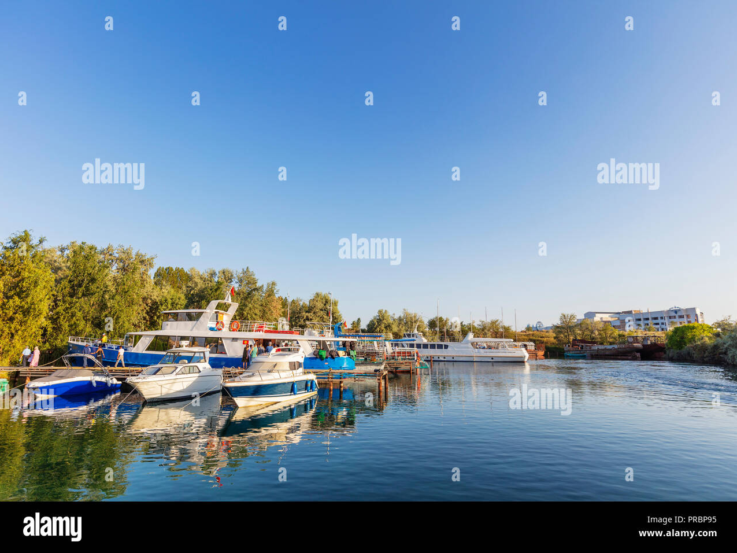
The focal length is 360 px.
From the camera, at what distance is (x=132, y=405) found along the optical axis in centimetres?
2689

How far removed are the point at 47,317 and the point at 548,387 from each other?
194 feet

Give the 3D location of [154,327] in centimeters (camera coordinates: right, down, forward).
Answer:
(-3598, 854, 5976)

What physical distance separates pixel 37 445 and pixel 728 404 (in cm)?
4527

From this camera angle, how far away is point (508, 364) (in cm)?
7599

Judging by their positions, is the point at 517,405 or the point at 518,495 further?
the point at 517,405

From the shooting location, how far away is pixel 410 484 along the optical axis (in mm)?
12557

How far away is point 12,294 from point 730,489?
5533 cm

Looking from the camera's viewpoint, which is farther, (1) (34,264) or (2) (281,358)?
(1) (34,264)

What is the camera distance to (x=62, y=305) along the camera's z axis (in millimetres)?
44082

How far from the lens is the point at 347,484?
41.4 feet

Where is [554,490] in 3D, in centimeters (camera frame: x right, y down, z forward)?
(627, 726, 1199)

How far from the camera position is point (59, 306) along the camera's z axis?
43.8 meters

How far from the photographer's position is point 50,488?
38.7 ft

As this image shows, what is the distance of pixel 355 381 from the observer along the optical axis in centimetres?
4356

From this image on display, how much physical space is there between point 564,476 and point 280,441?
12810mm

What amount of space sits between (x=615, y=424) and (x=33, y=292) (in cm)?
5297

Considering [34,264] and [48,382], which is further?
[34,264]

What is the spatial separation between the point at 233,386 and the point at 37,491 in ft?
44.0

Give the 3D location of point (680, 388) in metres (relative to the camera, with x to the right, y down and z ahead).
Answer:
(32.69, 11.78, 37.17)

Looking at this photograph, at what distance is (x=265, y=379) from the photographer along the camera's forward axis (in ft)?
86.6
